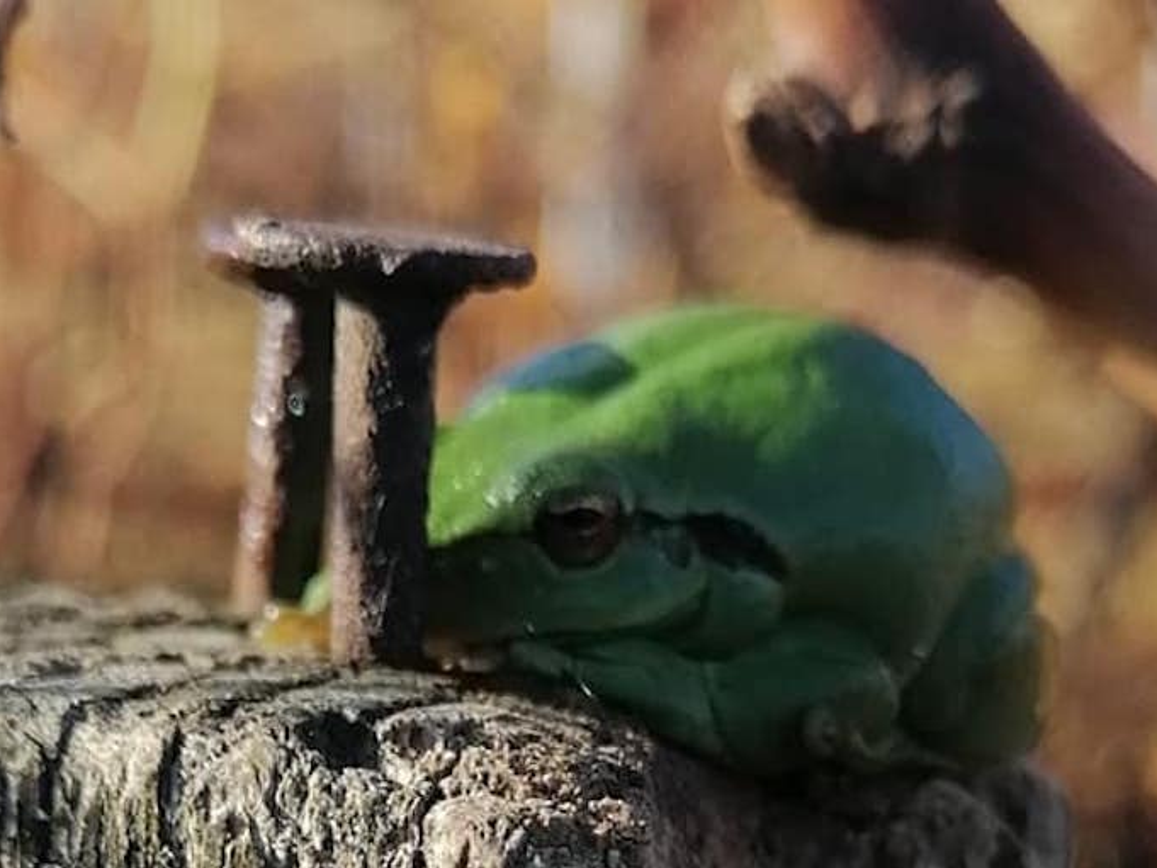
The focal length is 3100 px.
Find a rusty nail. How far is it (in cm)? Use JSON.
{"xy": [374, 398], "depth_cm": 16.5}
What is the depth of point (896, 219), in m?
0.164
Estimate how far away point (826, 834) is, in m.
0.177
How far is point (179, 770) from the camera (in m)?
0.153
